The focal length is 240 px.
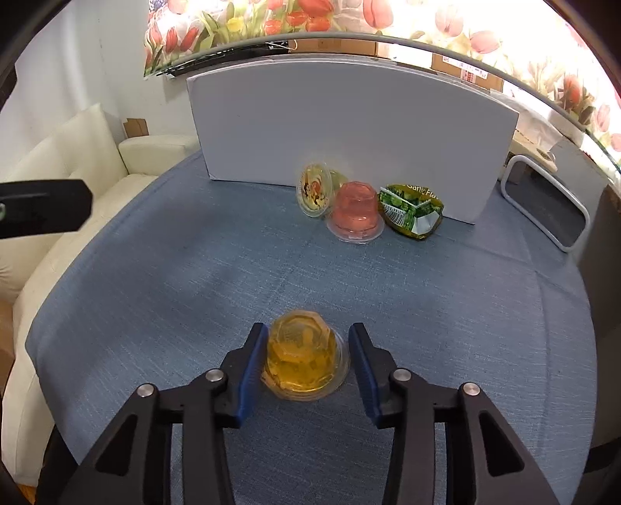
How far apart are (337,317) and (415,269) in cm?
6.9

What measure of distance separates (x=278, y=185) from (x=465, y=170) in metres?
0.176

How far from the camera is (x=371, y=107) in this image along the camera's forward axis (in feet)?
0.466

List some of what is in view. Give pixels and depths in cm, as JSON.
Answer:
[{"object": "blue cloth", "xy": [155, 291], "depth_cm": 15.2}, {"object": "yellow jelly cup", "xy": [304, 356], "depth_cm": 10.6}, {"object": "pink cup", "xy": [356, 213], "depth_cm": 16.7}]

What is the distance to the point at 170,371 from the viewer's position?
0.381 ft

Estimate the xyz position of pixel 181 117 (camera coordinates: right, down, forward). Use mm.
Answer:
(-460, -557, 665)

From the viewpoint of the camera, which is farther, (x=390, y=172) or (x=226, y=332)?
(x=390, y=172)

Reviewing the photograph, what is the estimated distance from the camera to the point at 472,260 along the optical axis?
161 mm

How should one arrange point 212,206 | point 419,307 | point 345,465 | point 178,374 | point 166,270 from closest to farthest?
point 345,465 < point 178,374 < point 419,307 < point 166,270 < point 212,206

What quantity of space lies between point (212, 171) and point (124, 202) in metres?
0.766

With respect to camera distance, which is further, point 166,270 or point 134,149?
point 134,149

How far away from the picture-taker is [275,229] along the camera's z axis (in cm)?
18.6

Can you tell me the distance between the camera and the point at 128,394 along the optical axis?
0.340 feet

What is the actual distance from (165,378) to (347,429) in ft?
0.348

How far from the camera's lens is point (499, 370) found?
4.15 inches

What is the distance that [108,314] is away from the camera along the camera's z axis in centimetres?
13.9

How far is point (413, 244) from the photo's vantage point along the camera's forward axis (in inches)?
6.79

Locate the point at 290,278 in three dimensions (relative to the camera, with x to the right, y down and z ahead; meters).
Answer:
(-0.010, 0.006, 0.156)
